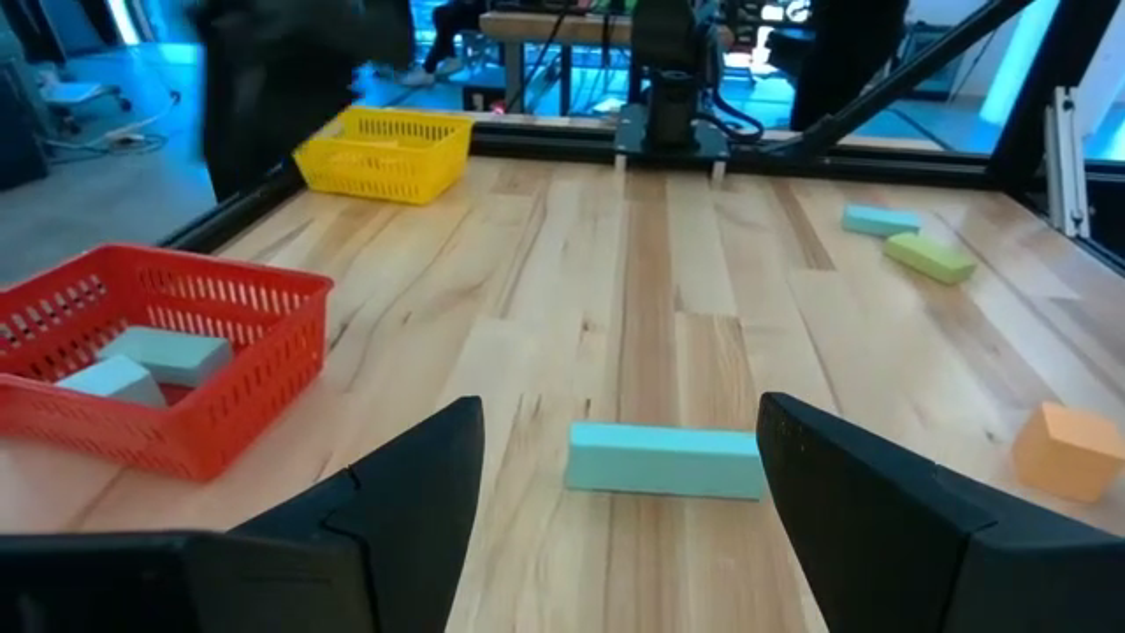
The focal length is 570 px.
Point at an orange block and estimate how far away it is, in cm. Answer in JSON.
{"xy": [1067, 449], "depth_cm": 25.8}
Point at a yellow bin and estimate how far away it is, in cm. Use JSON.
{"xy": [389, 155], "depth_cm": 50.7}
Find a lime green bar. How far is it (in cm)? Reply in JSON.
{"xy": [916, 252], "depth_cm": 45.3}
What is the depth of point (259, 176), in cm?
26.4
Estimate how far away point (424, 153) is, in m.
0.500
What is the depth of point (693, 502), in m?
0.262
